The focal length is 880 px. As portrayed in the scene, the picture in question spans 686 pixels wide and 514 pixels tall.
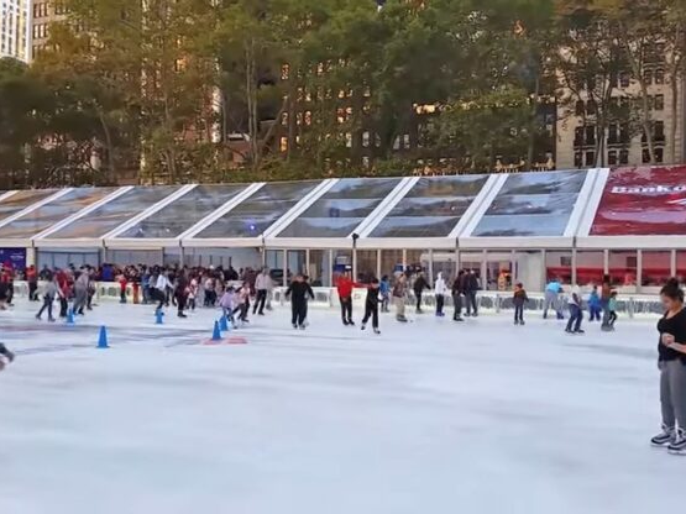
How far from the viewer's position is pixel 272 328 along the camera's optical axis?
18.3m

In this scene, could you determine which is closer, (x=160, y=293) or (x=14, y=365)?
(x=14, y=365)

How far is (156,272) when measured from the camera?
2649 centimetres

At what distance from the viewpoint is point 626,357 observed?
13114 mm

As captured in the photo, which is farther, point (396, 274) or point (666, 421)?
point (396, 274)

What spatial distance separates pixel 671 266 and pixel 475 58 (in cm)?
2038

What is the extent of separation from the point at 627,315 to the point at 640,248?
294cm

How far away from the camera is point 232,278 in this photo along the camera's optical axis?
2856 centimetres

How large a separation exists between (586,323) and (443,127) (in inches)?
820

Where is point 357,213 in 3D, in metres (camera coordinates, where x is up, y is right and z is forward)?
(1.46, 0.49, 29.17)

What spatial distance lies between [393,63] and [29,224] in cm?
1803

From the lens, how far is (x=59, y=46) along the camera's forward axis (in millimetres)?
47531

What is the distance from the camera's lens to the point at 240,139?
61.6 m

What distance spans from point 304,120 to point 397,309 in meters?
27.9

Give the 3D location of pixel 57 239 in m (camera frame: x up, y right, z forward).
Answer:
(0.64, -10.18, 31.39)

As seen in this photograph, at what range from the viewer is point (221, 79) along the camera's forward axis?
4502 cm

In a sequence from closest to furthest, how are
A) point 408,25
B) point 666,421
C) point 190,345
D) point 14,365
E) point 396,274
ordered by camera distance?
point 666,421 → point 14,365 → point 190,345 → point 396,274 → point 408,25

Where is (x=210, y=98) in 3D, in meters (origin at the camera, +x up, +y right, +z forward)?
(8.75, -7.28, 48.37)

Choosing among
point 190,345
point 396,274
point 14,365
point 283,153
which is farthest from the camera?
point 283,153

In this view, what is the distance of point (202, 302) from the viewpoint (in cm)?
2558

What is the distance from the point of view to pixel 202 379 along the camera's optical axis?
1019cm

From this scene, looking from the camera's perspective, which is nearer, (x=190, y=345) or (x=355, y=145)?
(x=190, y=345)

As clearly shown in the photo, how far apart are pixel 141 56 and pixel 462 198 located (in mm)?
22387
